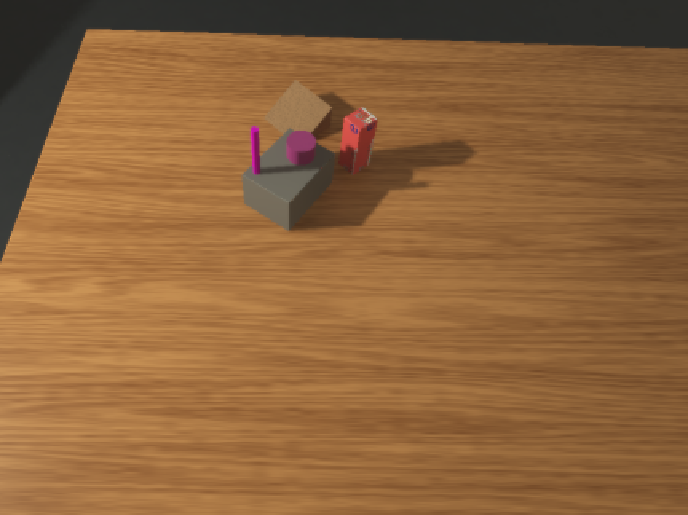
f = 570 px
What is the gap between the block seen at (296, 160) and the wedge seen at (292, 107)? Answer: ~0.019 m.
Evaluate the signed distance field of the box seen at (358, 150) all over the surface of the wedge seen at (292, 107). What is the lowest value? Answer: ~0.045 m.
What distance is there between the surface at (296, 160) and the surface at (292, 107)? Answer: ~0.116 m.
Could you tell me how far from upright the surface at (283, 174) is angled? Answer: ~90°.
